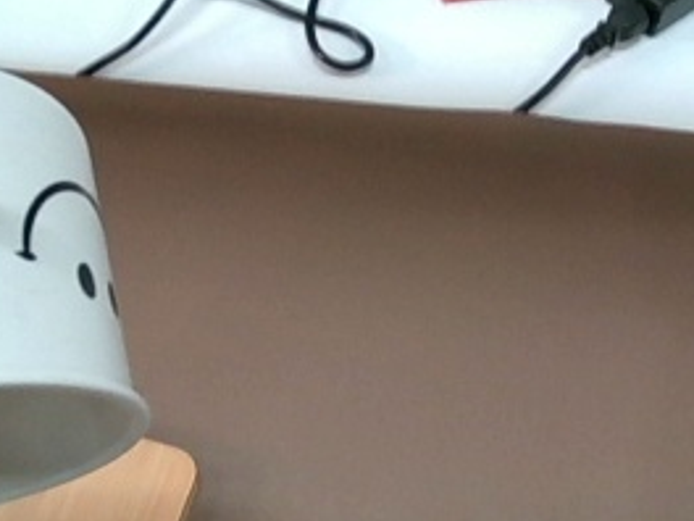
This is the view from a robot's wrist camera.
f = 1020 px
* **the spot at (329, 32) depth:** 641mm
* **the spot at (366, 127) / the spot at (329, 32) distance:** 83mm
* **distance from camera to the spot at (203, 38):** 640mm
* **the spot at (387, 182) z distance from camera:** 577mm
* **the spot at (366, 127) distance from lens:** 597mm
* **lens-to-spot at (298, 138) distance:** 593mm
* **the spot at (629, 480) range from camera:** 490mm
